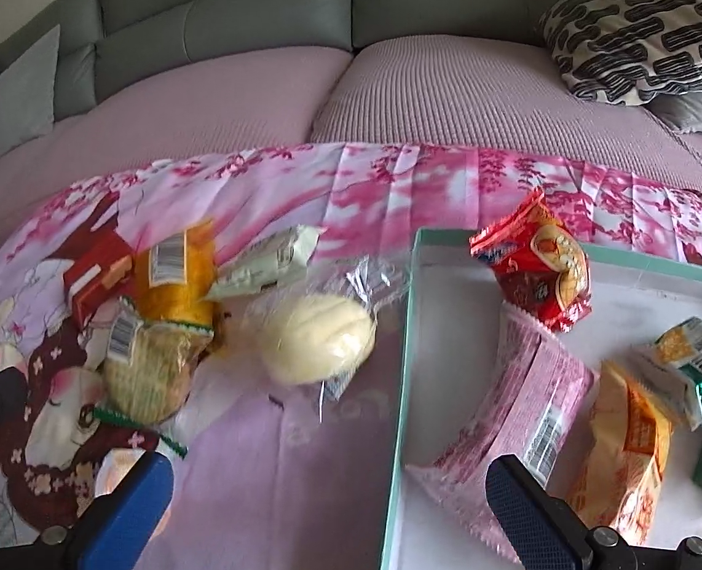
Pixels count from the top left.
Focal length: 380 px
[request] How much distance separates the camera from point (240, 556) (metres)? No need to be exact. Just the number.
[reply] 0.14
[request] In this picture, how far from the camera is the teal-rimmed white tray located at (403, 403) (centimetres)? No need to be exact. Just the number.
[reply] 16
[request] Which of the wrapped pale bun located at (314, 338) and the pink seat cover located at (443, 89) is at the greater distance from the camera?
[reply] pink seat cover
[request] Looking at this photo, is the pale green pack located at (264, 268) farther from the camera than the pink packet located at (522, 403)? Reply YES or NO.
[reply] YES
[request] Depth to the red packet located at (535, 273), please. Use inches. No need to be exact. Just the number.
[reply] 7
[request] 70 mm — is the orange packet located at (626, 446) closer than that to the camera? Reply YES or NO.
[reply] NO
